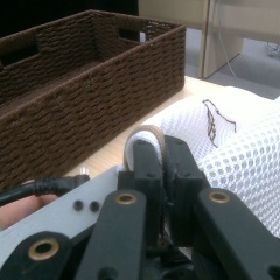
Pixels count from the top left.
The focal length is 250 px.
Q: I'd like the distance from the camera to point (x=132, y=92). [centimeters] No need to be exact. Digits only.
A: 39
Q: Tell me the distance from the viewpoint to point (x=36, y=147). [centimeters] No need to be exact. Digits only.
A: 30
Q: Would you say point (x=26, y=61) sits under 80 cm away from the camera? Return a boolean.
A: true
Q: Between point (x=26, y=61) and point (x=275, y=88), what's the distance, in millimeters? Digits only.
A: 1476
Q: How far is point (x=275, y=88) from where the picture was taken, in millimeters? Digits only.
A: 1528
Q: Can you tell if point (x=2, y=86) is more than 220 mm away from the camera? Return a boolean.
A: true
